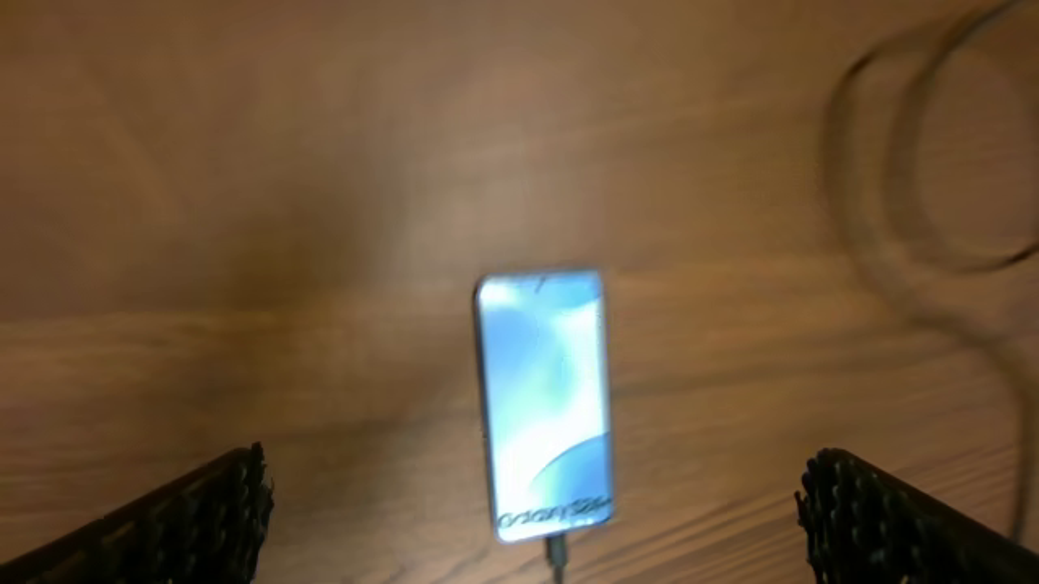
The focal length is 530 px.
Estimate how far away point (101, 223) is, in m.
0.264
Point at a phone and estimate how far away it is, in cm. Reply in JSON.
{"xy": [539, 309], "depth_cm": 31.1}
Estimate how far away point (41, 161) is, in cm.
25.7
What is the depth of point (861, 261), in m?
0.375
